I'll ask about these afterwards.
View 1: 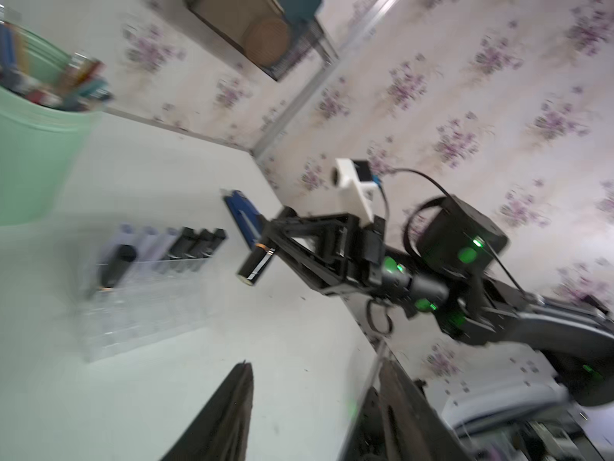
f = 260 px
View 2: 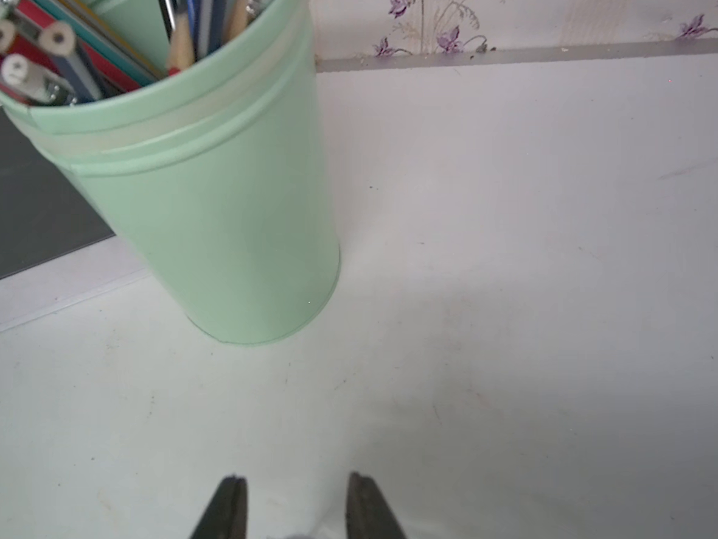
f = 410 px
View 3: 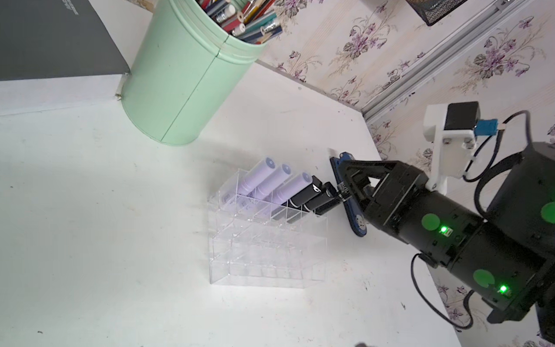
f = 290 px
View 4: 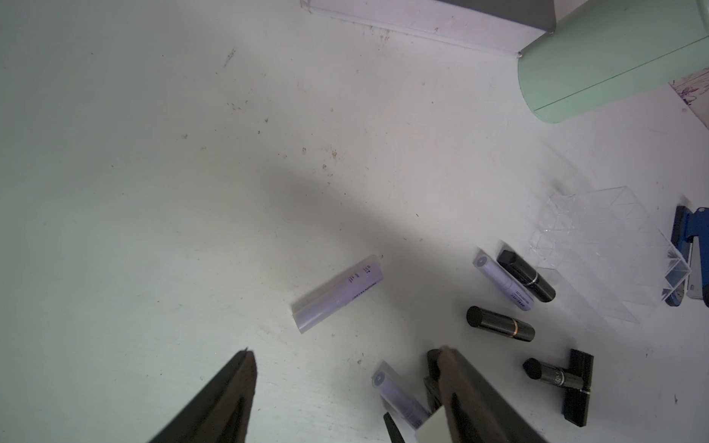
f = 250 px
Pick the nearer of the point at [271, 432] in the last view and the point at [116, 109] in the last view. the point at [116, 109] in the last view
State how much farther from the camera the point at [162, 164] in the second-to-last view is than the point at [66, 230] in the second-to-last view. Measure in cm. 9.6 centimetres
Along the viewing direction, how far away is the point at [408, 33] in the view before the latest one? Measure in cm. 74.3 centimetres
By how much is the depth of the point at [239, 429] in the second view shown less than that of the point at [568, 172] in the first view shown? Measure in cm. 39.1 centimetres
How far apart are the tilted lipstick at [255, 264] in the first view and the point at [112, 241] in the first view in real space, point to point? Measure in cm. 15.4 centimetres
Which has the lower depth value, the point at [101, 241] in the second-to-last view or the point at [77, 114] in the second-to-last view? the point at [101, 241] in the second-to-last view
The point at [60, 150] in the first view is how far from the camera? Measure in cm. 26.4 centimetres
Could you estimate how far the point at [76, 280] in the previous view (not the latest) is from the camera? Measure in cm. 22.6 centimetres
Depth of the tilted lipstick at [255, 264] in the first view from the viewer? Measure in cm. 24.3 centimetres
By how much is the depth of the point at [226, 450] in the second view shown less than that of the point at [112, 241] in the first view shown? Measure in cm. 7.2 centimetres
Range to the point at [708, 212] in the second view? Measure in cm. 26.5 centimetres
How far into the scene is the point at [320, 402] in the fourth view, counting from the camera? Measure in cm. 21.6 centimetres
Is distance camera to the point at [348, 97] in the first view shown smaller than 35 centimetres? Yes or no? no
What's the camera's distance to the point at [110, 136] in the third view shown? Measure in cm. 30.9 centimetres
